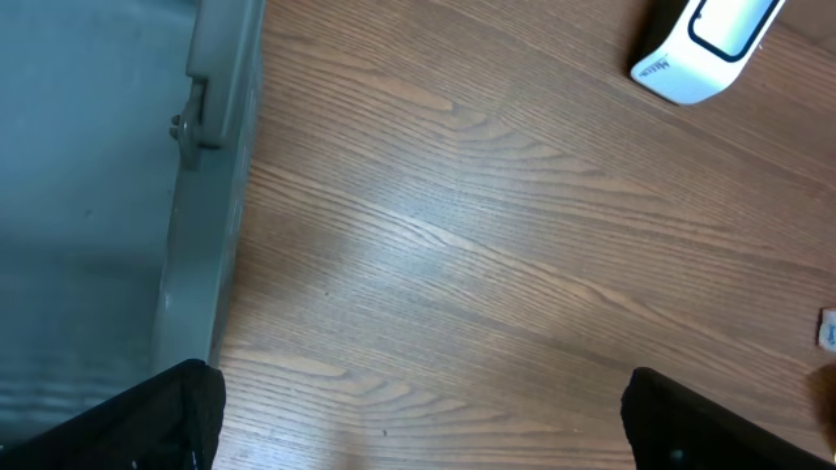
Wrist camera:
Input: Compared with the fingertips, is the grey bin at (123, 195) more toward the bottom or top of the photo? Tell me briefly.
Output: The grey bin at (123, 195) is nearer the top of the photo than the fingertips.
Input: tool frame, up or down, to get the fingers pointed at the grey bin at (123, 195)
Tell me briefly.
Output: It's down.
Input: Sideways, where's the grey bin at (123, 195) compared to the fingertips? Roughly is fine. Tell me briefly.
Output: 253 mm to the left, approximately.
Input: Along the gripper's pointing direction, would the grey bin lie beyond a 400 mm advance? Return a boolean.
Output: False
